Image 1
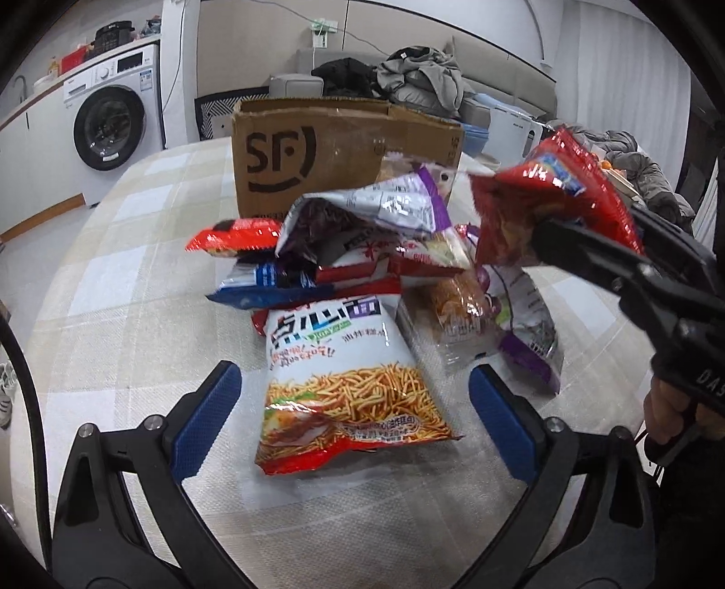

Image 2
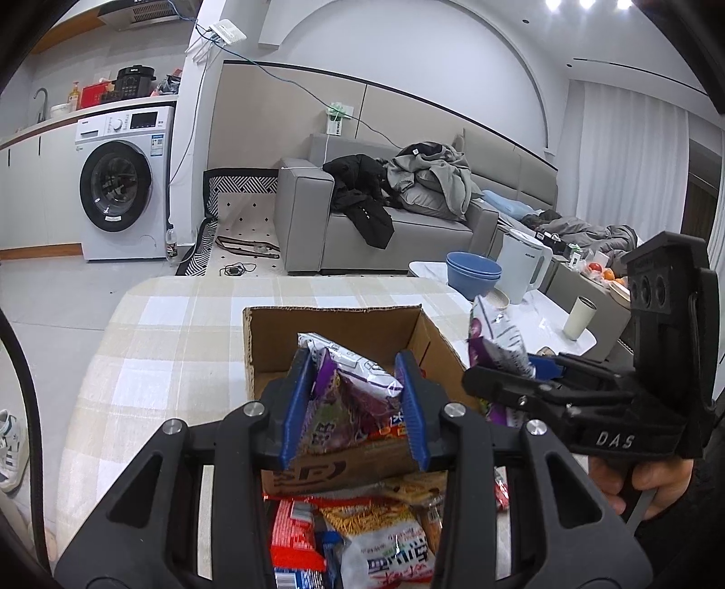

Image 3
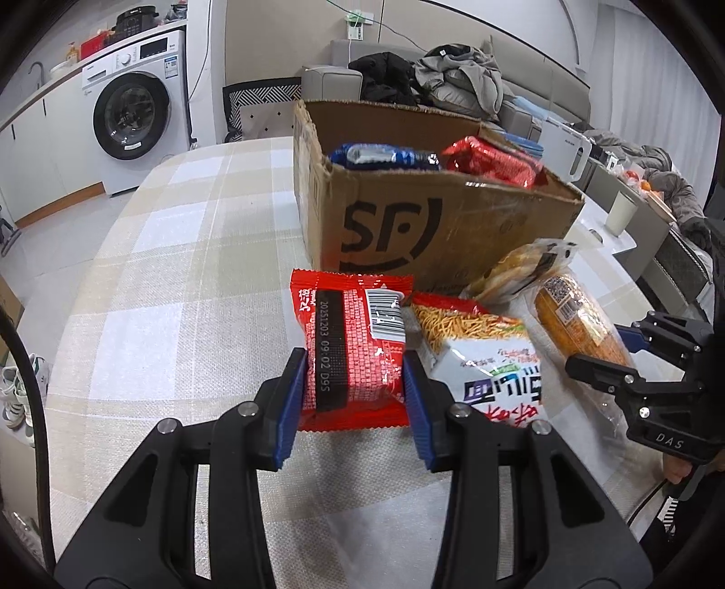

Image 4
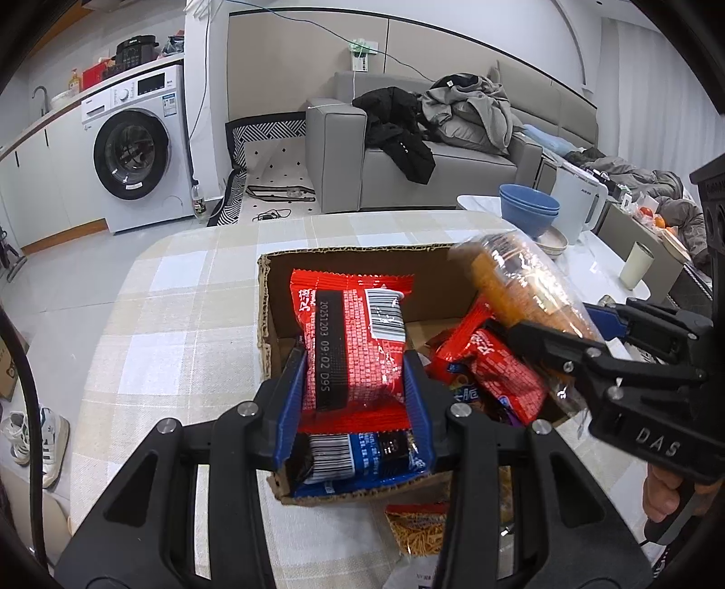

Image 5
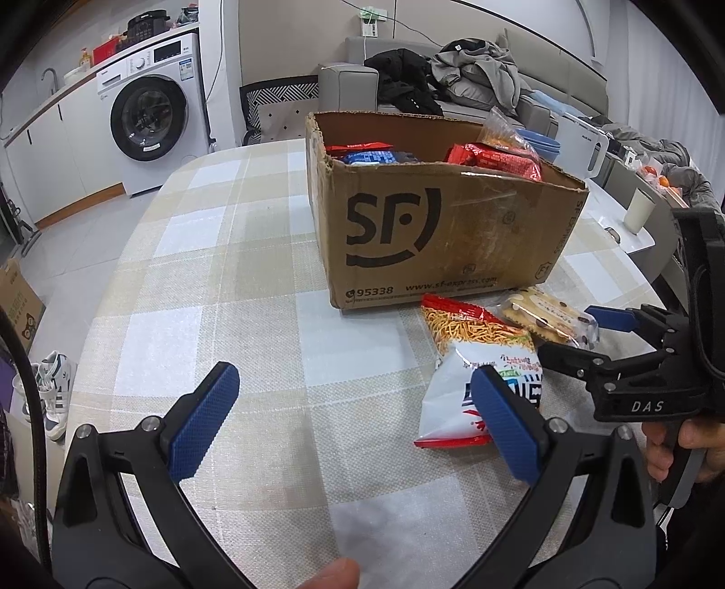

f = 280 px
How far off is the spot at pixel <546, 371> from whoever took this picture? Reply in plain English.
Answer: The distance from the camera to the spot at pixel <546, 371> comes out to 0.197 m.
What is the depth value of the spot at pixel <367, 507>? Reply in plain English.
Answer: Seen from the camera, the spot at pixel <367, 507> lies at a depth of 0.125 m.
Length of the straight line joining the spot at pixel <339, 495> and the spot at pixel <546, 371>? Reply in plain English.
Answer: Straight-line distance, the spot at pixel <339, 495> to the spot at pixel <546, 371>: 0.194 m.
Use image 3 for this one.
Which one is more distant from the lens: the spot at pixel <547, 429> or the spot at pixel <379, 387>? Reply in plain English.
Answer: Depth comparison of the spot at pixel <547, 429> and the spot at pixel <379, 387>: the farther is the spot at pixel <379, 387>.
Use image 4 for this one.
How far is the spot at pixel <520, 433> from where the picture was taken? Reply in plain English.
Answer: Looking through the camera, the spot at pixel <520, 433> is about 0.070 m away.
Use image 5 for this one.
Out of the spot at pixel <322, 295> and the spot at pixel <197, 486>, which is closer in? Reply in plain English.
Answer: The nearer to the camera, of the spot at pixel <322, 295> and the spot at pixel <197, 486>, is the spot at pixel <197, 486>.
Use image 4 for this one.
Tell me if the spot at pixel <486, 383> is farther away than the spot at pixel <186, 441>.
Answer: yes
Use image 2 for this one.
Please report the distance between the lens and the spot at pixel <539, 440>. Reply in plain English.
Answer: The distance from the camera to the spot at pixel <539, 440> is 0.061 m.
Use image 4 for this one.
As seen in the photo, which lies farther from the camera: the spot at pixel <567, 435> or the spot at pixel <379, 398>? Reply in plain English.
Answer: Depth comparison of the spot at pixel <567, 435> and the spot at pixel <379, 398>: the farther is the spot at pixel <567, 435>.
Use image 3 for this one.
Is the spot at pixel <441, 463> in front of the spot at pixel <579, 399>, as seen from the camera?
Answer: yes
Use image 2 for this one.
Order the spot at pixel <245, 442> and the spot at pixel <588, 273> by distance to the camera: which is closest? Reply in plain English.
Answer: Measured from the camera, the closer of the spot at pixel <245, 442> and the spot at pixel <588, 273> is the spot at pixel <245, 442>.
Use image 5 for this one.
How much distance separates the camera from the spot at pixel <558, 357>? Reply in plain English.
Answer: Along the camera's viewing axis, the spot at pixel <558, 357> is 0.168 m out.
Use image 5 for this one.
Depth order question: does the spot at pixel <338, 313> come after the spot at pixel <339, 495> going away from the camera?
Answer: yes
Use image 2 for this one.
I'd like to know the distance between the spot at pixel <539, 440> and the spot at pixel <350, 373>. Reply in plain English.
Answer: The straight-line distance between the spot at pixel <539, 440> and the spot at pixel <350, 373> is 0.078 m.
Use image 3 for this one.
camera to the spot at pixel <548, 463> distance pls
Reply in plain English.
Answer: Along the camera's viewing axis, the spot at pixel <548, 463> is 0.048 m out.
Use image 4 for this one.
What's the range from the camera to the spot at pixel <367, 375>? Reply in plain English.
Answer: The distance from the camera to the spot at pixel <367, 375> comes out to 0.110 m.
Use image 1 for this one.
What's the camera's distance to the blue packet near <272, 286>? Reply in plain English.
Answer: The camera is separated from the blue packet near <272, 286> by 0.156 m.
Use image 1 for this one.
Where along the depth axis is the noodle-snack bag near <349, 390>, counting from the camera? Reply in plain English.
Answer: Measured from the camera, the noodle-snack bag near <349, 390> is 0.112 m away.
